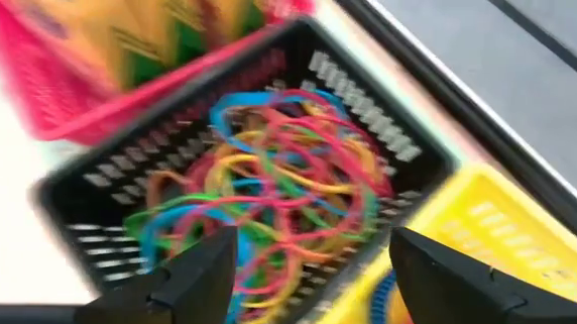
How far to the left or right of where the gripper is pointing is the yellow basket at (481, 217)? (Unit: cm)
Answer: right 8.8 cm
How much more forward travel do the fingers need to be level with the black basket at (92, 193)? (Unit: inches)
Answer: 1.7 in
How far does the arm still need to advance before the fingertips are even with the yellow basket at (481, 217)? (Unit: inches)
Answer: 2.0 in
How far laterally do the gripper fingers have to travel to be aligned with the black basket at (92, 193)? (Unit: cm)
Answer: left 9.9 cm
